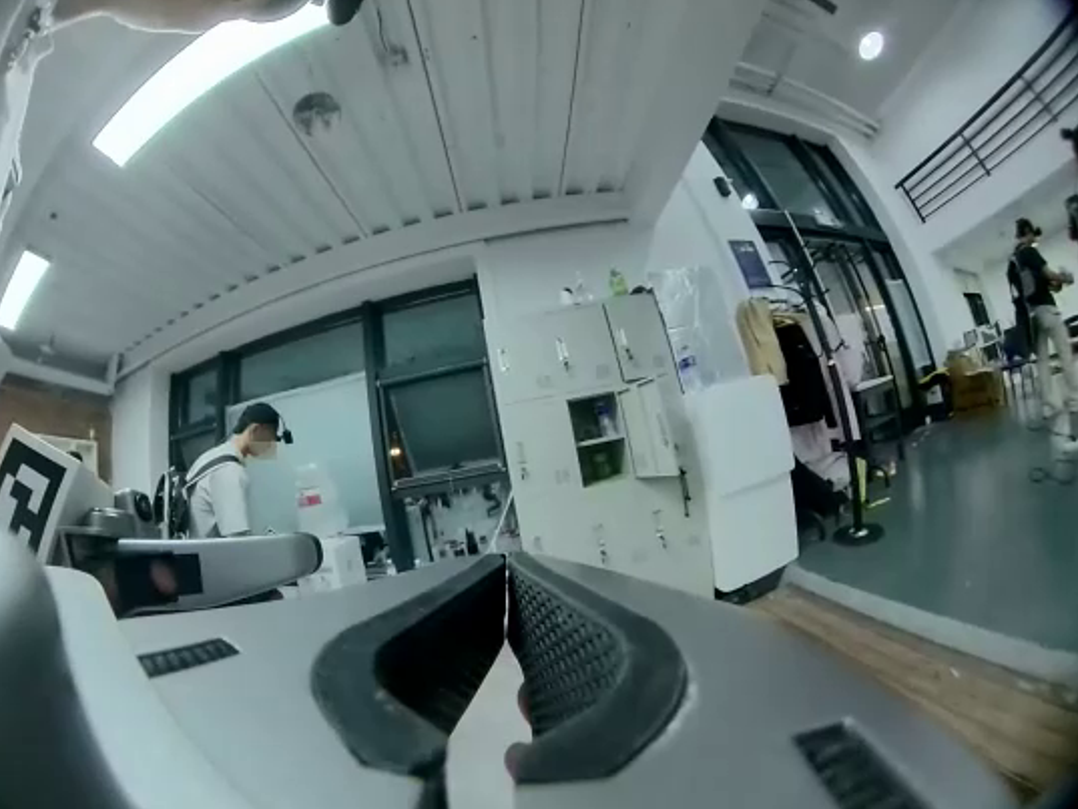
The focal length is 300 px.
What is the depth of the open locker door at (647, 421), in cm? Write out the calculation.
Real size ≈ 40.5 cm
Edge pixels: (640, 383), (658, 476)
Size in the image = √((658 − 640)² + (476 − 383)²) = 95 px
Distance = focal length × real size / size in the image = 300 × 40.5 / 95 = 127.9 cm
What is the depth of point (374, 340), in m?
2.279
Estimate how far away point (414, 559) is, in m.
2.155
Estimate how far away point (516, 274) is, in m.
2.000
